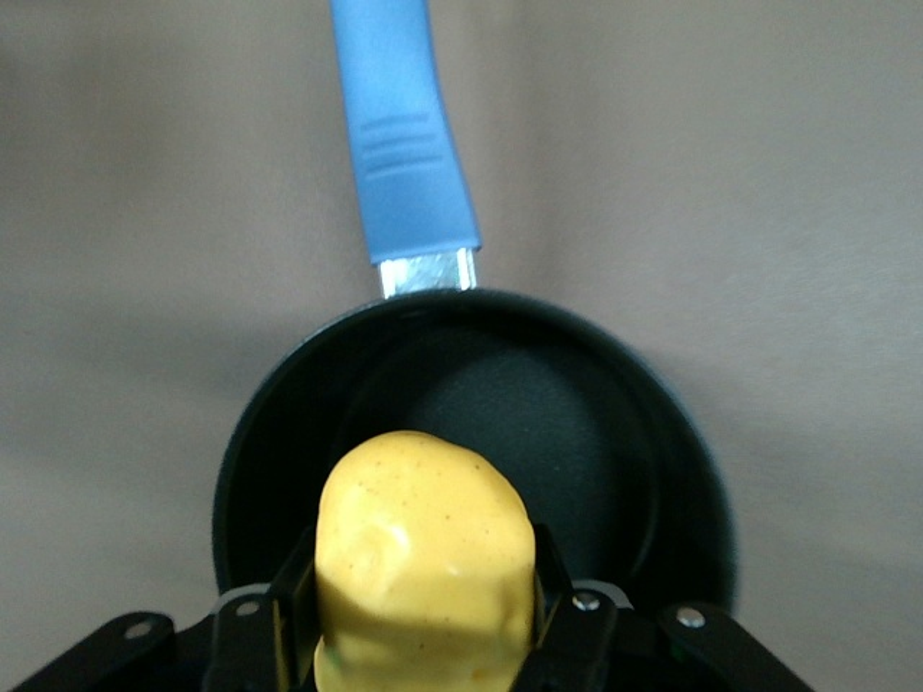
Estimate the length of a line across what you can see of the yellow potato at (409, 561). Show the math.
Physical size ≈ 5.2 cm
Endpoints: (315, 561), (534, 561)
Apparent size = 534 - 315 = 219 px
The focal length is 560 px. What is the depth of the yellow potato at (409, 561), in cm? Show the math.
Depth = focal length * physical size / apparent size = 560 * 5.2 / 219 = 13.3 cm
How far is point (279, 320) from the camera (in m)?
0.275
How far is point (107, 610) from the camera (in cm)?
30.0
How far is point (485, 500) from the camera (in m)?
0.135
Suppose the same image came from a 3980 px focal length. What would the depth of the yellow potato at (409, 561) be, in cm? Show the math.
Depth = focal length * physical size / apparent size = 3980 * 5.2 / 219 = 94.5 cm
